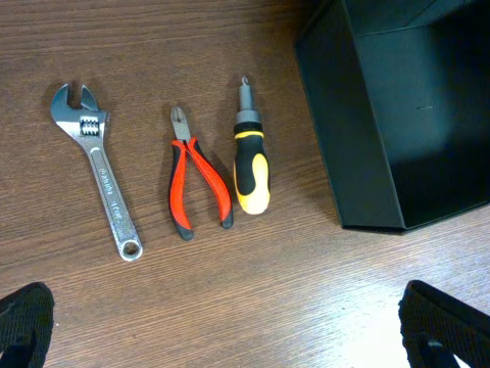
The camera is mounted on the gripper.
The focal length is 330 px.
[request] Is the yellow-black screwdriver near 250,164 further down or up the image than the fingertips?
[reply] Up.
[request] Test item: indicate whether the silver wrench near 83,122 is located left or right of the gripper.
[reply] Left.
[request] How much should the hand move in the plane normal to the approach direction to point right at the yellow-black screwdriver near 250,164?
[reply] 13 millimetres right and 31 millimetres down.
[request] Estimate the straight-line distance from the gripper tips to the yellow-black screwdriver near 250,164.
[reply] 181 millimetres.
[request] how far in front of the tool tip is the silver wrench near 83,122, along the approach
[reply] 184 millimetres.
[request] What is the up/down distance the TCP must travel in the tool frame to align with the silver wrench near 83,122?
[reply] 2 millimetres up.
